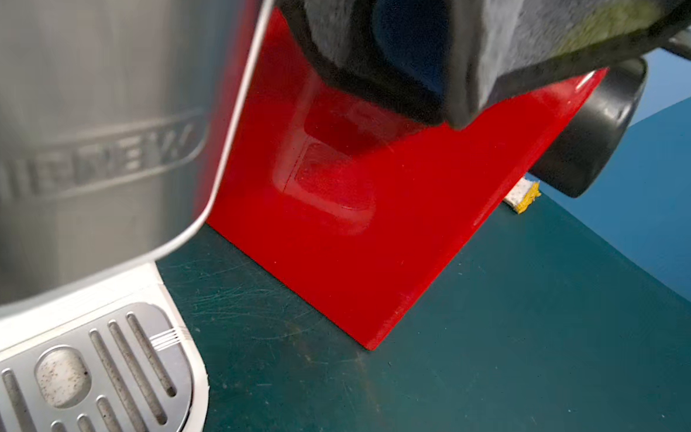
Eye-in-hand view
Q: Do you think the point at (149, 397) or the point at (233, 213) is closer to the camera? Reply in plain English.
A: The point at (149, 397) is closer.
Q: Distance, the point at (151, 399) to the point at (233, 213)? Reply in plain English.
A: It comes to 10.7 centimeters.
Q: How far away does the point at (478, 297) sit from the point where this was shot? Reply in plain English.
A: 31.4 centimeters or so.
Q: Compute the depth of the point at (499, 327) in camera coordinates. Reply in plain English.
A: Depth: 30.4 centimeters.
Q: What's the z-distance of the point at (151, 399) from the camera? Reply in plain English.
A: I'd estimate 16.5 centimeters.
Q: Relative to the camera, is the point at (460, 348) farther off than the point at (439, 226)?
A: Yes
